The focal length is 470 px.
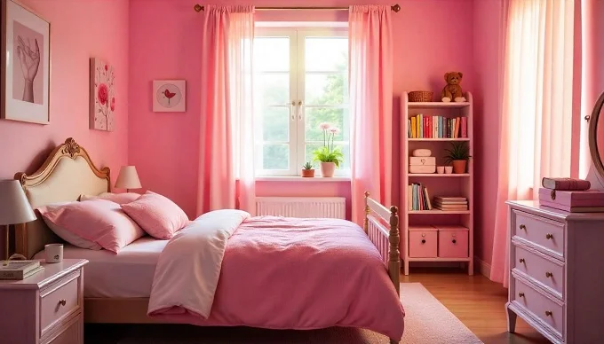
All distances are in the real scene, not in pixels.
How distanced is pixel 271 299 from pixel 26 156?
1817 millimetres

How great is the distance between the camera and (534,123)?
3.68m

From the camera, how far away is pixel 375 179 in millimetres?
4648

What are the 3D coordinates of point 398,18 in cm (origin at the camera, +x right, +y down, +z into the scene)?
(100, -160, 487)

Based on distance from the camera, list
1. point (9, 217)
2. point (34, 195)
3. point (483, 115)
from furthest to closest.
point (483, 115) > point (34, 195) > point (9, 217)

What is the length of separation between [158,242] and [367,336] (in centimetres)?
147

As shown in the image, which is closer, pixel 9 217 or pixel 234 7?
pixel 9 217

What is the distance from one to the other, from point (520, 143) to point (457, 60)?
1406 mm

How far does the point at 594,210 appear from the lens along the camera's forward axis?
246cm

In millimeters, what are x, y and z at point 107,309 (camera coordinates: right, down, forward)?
(-1137, 805, 2736)

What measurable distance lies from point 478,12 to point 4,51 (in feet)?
13.6

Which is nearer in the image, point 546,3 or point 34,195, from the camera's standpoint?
point 34,195

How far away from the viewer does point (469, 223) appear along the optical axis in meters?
4.59

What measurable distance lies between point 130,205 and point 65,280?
91 centimetres

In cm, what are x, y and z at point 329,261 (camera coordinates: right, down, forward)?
(16, 50, 261)

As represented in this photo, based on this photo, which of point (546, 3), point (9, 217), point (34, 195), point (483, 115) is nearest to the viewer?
point (9, 217)

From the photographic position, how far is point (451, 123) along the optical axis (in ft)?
15.1

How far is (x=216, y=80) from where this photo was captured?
15.3ft

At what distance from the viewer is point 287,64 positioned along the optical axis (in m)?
4.99

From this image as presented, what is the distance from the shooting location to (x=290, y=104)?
497 cm

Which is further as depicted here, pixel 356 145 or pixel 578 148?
pixel 356 145

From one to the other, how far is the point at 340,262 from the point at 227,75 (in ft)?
8.88

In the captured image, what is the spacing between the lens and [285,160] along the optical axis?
5023mm
